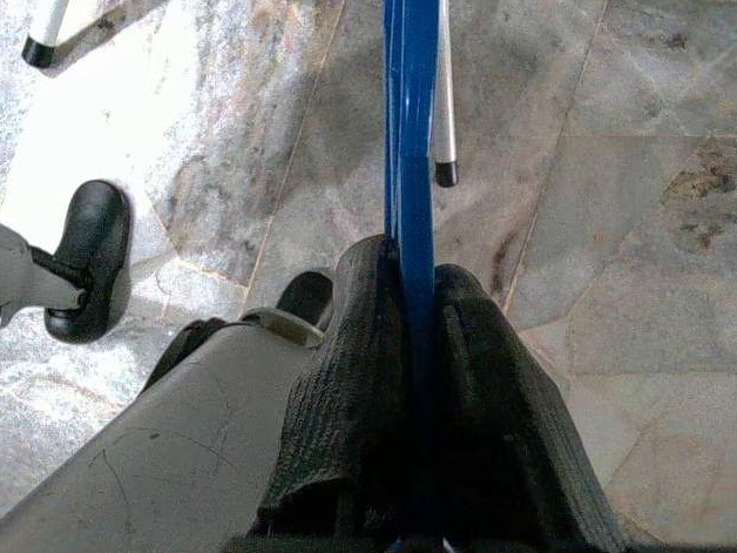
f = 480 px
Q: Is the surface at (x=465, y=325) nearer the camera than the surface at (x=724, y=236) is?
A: Yes
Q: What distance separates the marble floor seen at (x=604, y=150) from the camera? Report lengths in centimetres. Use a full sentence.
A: The distance from the camera to the marble floor seen at (x=604, y=150) comes out to 62.3 centimetres.
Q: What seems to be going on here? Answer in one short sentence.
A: The dark gripper seems to be holding or grasping a long blue bar.
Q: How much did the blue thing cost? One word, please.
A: Unknown
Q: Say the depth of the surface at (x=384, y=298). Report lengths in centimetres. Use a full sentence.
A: Along the camera's viewing axis, the surface at (x=384, y=298) is 7.3 centimetres out.
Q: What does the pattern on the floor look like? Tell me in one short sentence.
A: It has blotchy, marble-like markings in greys and browns, with thin lines running across it.
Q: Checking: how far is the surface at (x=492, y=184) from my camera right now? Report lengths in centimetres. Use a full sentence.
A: The surface at (x=492, y=184) sits 61.8 centimetres from the camera.
